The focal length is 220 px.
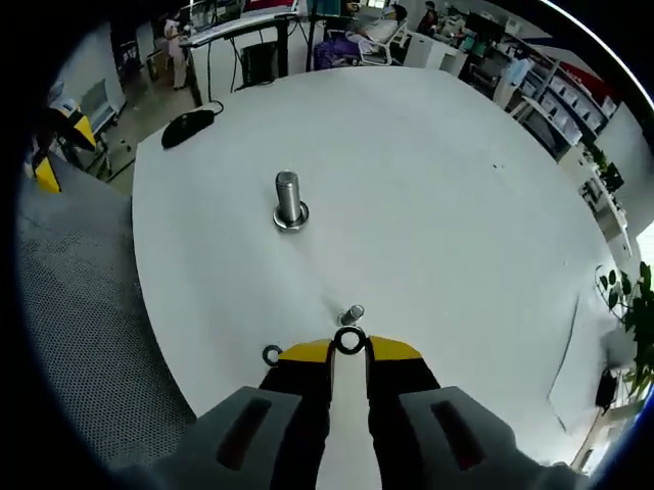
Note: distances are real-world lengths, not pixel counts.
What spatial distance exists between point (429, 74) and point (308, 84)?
1.758 ft

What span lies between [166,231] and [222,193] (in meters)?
0.088

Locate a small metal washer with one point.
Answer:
[340,341]

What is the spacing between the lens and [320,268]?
201 millimetres

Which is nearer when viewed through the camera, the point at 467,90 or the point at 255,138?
the point at 255,138

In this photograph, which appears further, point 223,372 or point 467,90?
point 467,90

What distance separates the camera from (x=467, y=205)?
0.871ft

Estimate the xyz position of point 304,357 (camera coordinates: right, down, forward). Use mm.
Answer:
(-16, 49, 83)

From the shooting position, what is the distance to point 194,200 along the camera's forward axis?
0.719ft

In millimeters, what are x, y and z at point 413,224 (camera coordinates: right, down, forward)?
(81, -23, 238)

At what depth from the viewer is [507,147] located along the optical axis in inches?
15.61

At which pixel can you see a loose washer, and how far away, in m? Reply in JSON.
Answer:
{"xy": [270, 354], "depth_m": 0.160}

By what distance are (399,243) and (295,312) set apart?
12.6 centimetres

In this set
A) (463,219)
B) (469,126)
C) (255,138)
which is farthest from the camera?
(469,126)

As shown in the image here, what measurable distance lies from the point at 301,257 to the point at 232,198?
114 mm

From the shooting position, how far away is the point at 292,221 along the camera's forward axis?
0.661 ft

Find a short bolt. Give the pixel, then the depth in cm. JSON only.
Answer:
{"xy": [353, 313], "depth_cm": 12.9}

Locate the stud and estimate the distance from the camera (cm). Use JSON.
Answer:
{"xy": [288, 199], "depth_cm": 17.6}

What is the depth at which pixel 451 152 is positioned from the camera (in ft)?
1.051

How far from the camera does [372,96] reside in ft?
1.252

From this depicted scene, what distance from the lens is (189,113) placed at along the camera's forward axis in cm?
27.0
